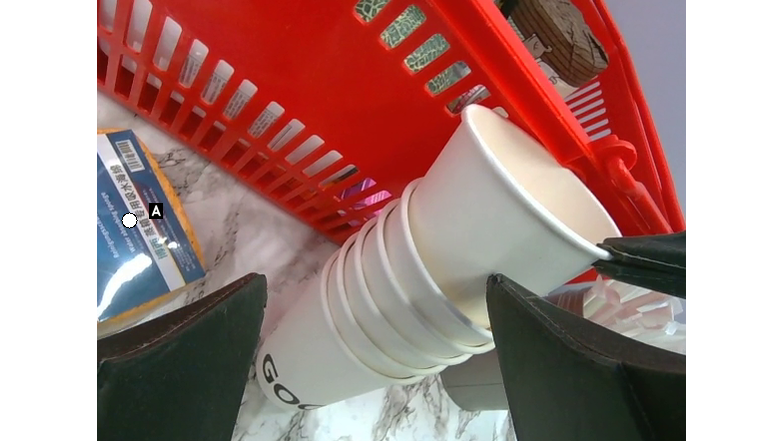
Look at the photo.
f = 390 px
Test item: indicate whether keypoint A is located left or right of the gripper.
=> Left
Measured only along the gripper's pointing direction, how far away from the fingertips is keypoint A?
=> 6.7 centimetres
